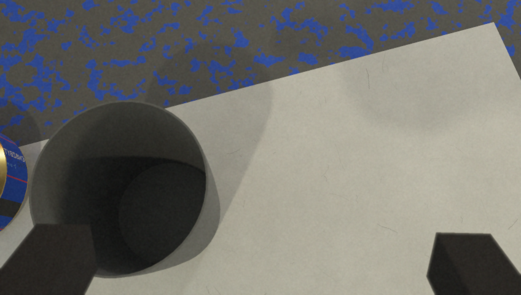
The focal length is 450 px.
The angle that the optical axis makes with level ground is 74°.
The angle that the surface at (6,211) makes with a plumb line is 0°.
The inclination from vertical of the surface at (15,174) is 0°.
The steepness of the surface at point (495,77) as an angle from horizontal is 0°.
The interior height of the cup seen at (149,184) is 10.2cm.
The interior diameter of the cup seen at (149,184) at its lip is 8.2cm.
